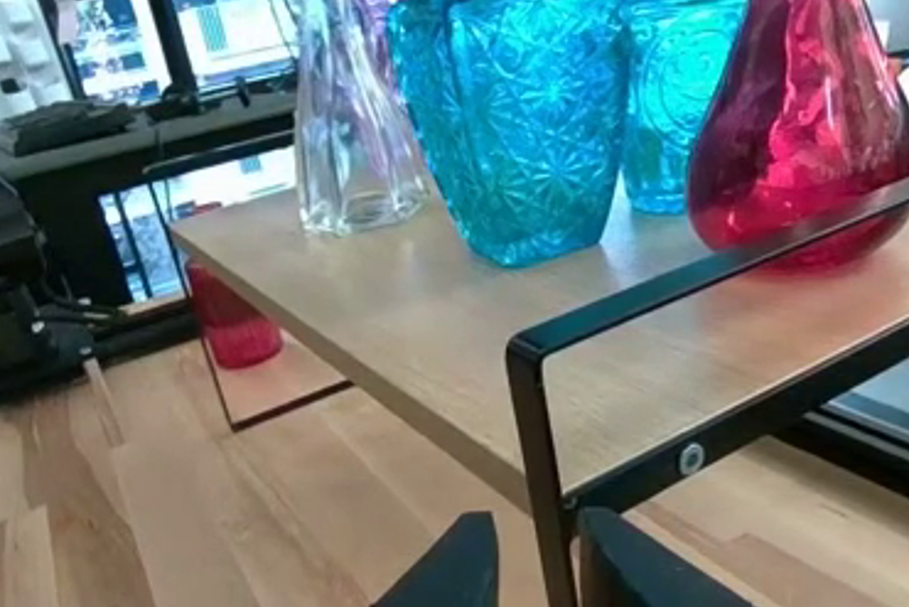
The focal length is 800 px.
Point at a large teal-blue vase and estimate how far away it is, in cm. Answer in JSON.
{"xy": [509, 28], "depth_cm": 25.5}
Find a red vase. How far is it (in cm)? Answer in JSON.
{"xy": [809, 138], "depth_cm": 22.7}
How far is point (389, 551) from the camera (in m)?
0.402
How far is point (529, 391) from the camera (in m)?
0.153
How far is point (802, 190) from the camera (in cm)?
23.0
